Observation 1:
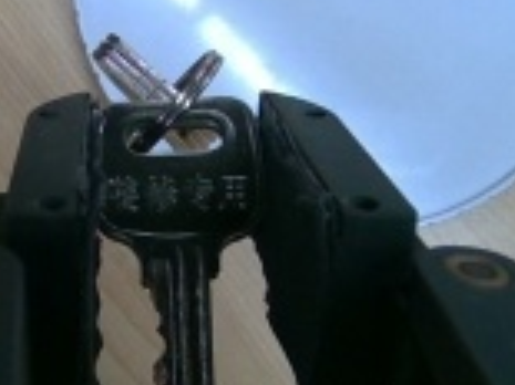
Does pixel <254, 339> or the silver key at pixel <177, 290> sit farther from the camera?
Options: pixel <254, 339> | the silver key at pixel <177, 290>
pixel <254, 339>
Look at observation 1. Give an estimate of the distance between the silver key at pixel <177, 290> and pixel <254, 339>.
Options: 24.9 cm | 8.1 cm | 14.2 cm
14.2 cm
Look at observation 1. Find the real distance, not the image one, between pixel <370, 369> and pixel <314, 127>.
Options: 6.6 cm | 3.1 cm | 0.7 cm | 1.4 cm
3.1 cm
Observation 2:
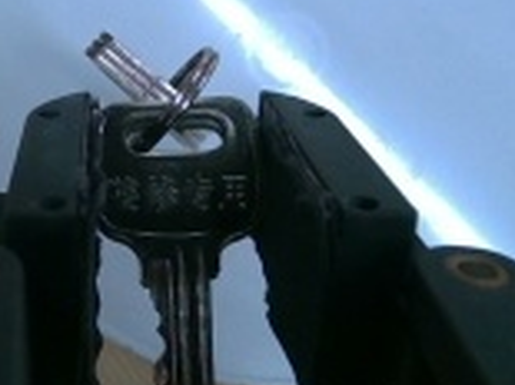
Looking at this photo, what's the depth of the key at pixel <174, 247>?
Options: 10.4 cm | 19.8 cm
10.4 cm
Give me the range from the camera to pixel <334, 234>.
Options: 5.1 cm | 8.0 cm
8.0 cm
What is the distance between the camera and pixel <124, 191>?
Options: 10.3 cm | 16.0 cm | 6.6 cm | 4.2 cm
10.3 cm
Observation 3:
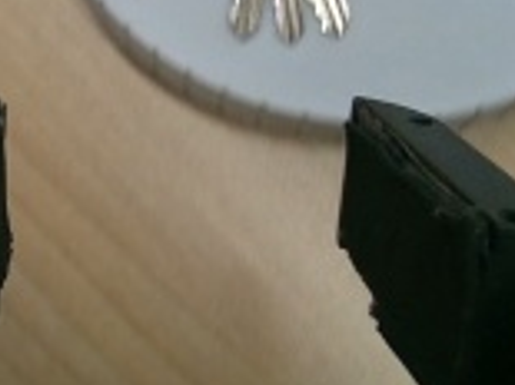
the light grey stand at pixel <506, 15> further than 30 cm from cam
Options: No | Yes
No
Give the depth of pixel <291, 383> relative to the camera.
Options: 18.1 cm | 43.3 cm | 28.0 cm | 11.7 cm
18.1 cm
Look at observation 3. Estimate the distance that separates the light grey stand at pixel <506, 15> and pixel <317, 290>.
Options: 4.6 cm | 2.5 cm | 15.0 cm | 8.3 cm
8.3 cm
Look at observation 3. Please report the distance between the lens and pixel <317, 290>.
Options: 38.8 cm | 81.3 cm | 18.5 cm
18.5 cm
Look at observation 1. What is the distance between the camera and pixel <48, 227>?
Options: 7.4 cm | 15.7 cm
7.4 cm
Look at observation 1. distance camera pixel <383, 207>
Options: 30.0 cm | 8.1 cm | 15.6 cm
8.1 cm
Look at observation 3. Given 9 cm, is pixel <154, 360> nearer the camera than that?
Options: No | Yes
No
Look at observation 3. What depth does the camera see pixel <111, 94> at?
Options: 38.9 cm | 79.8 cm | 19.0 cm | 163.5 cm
19.0 cm
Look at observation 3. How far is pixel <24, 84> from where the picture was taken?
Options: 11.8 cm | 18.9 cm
18.9 cm
